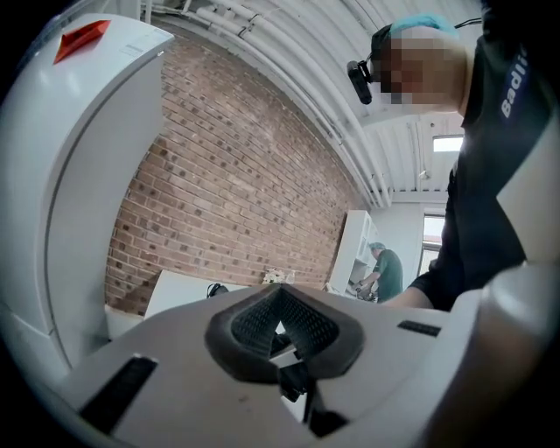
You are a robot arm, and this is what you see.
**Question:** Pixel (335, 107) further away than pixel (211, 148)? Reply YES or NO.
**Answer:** YES

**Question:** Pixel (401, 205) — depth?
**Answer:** 2272 millimetres

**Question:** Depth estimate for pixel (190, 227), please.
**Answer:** 698 millimetres

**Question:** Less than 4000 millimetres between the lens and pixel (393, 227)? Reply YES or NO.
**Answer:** YES

